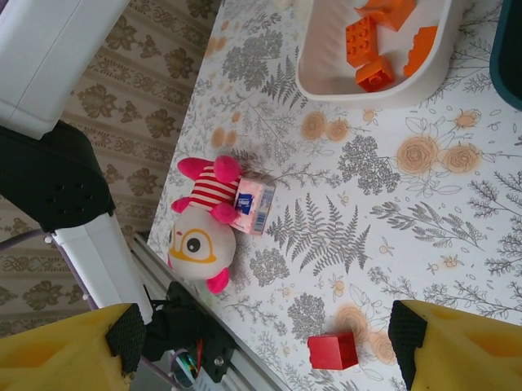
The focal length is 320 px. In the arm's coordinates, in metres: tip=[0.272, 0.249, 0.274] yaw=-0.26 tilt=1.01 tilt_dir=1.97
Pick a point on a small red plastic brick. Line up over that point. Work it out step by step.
Small red plastic brick: at (332, 350)
Spot straight below the gripper: (477, 297)
Offset right in the image ≈ -0.131 m
Offset up in the image ≈ -0.050 m
Image right, in the arm's axes = (cos(yaw), sin(yaw)) = (cos(-0.26), sin(-0.26)) = (0.966, -0.257)
Image up, in the arm's axes = (-sin(yaw), cos(yaw)) = (0.257, 0.966)
Move = offset right · image right + offset up · image up = -0.131 · (0.966, -0.257) + (-0.050) · (0.257, 0.966) = (-0.139, -0.015) m
New position = tip + move = (0.272, 0.249) + (-0.139, -0.015) = (0.133, 0.234) m
Length of the move = √((-0.139)² + (-0.015)²) = 0.140 m
Lined up to begin with (within 0.02 m)? 0.140 ≥ 0.02, so no
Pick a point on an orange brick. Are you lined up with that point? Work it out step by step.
Orange brick: at (361, 32)
Spot straight below the gripper: (477, 297)
Offset right in the image ≈ -0.055 m
Offset up in the image ≈ 0.299 m
Image right, in the arm's axes = (cos(yaw), sin(yaw)) = (cos(-0.26), sin(-0.26)) = (0.966, -0.257)
Image up, in the arm's axes = (-sin(yaw), cos(yaw)) = (0.257, 0.966)
Move = offset right · image right + offset up · image up = -0.055 · (0.966, -0.257) + 0.299 · (0.257, 0.966) = (0.024, 0.303) m
New position = tip + move = (0.272, 0.249) + (0.024, 0.303) = (0.296, 0.552) m
Length of the move = √(0.024² + 0.303²) = 0.304 m
Lined up (within 0.02 m)? 0.304 ≥ 0.02, so no
